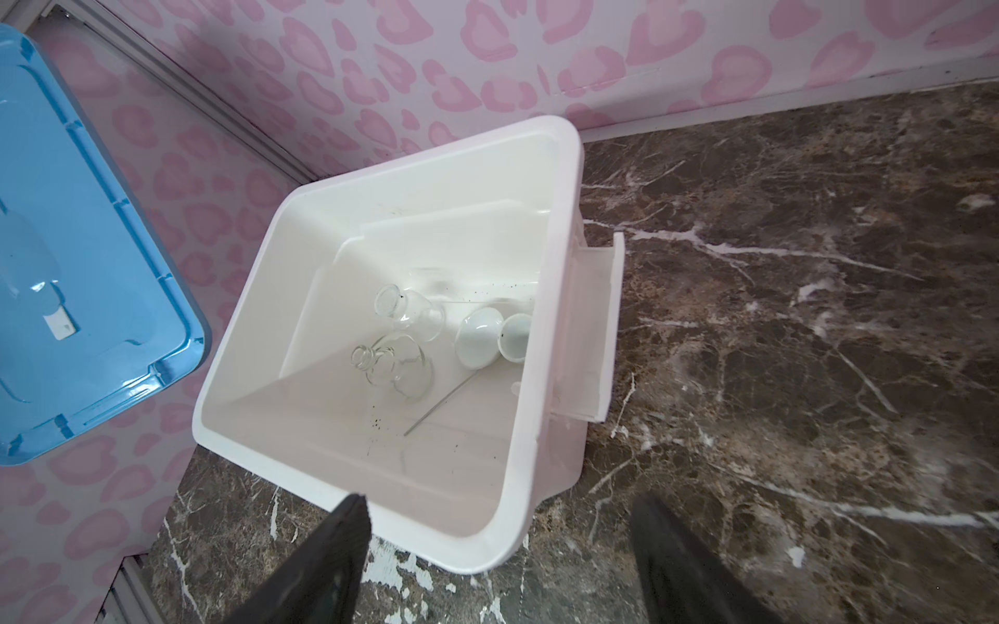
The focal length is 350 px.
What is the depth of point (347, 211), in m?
0.353
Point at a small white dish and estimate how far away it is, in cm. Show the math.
Position in the image: (476, 341)
Endpoints: (474, 369), (482, 308)
Apparent span = sqrt((482 - 474)^2 + (369 - 308)^2) = 62 px
Actual span ≈ 6.3 cm
Distance from the camera = focal length * actual span / apparent span = 350 * 6.3 / 62 = 35.6 cm
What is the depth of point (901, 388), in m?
0.225
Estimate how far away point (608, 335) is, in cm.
17.5
